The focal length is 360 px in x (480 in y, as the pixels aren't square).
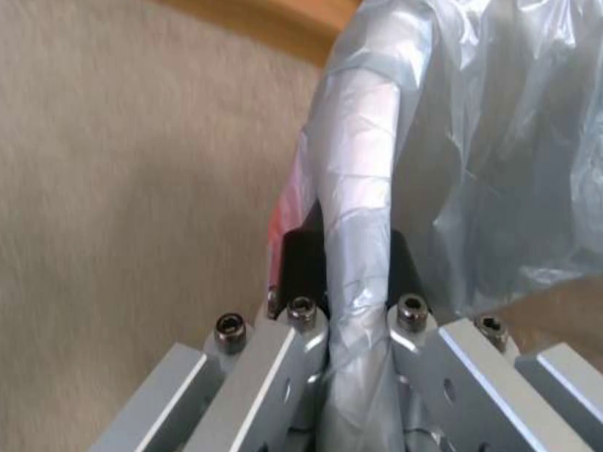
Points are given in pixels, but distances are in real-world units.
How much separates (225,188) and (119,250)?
0.108 meters

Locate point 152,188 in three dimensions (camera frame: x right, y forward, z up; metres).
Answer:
(-0.144, 0.345, 0.027)

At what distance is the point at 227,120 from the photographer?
1.271 feet

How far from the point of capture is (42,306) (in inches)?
11.31

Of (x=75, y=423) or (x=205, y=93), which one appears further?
(x=205, y=93)

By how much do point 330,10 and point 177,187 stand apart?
21.6 centimetres

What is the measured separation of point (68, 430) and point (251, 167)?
9.24 inches

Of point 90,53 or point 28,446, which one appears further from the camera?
point 90,53

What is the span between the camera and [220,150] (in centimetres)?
37.8

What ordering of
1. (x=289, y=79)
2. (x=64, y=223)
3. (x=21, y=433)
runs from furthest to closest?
(x=289, y=79)
(x=64, y=223)
(x=21, y=433)

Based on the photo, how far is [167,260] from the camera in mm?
335

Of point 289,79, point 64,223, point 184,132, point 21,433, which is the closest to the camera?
point 21,433

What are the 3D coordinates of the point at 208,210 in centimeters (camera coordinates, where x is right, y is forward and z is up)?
(-9.3, 35.9, 1.2)

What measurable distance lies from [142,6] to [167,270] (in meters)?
0.222

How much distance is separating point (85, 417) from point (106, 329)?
0.170ft

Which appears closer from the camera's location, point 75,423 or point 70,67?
point 75,423

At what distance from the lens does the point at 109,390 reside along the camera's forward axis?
0.960 feet

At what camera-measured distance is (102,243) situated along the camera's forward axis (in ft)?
1.046

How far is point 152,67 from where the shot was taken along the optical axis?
0.373m

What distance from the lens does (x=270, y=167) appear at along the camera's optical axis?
391mm

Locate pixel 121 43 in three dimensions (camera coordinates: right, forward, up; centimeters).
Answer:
(-18.7, 36.7, 14.2)

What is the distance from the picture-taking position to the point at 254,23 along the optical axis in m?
0.398

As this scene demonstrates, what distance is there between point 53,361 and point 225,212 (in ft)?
0.557
